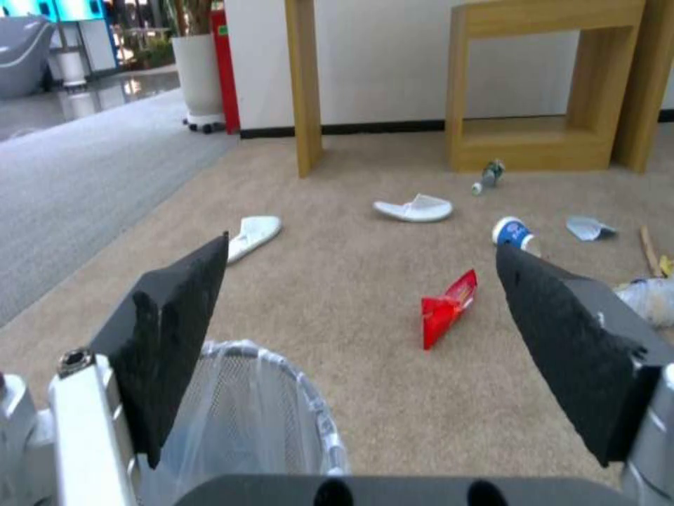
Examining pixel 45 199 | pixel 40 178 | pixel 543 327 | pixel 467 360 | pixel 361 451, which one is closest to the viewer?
pixel 543 327

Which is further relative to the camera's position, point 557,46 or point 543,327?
point 557,46

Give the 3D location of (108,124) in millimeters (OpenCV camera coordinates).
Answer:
(-2081, -893, 3052)

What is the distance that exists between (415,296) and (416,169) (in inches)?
30.26

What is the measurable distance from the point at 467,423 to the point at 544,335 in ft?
1.73

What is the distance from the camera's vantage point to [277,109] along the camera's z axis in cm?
208.0

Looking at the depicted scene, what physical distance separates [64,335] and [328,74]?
161.7cm

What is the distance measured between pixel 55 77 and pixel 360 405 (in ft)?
22.20

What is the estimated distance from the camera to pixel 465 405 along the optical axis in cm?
59.5

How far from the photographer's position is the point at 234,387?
13.62 inches

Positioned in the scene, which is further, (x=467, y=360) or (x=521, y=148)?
(x=521, y=148)

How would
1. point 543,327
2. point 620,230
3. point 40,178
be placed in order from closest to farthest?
point 543,327 → point 620,230 → point 40,178

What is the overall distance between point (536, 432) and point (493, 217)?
668 millimetres

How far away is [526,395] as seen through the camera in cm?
60.0

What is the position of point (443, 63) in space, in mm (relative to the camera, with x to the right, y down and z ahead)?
(580, -789, 1862)

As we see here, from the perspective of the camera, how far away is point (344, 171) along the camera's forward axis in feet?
5.11

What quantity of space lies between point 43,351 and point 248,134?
1.57m

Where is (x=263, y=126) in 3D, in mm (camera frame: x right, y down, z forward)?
(-462, -602, 2126)

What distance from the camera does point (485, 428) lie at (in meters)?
0.56

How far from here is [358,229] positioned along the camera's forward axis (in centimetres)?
111.9

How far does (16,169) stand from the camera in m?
2.10

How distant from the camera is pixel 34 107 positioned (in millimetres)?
4165

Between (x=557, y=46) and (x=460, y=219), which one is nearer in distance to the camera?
(x=460, y=219)
